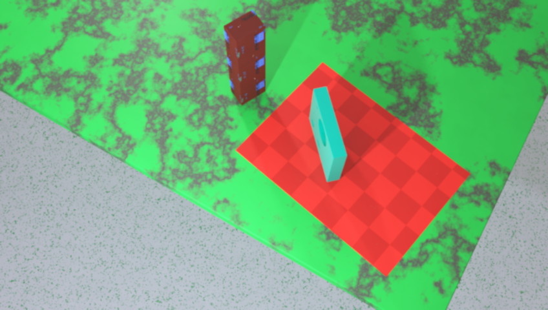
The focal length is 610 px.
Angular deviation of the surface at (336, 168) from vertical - 0 degrees
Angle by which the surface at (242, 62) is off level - 90 degrees
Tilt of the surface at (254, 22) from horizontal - 0 degrees
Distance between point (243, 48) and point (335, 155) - 234 mm
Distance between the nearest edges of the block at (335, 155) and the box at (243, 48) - 102 mm
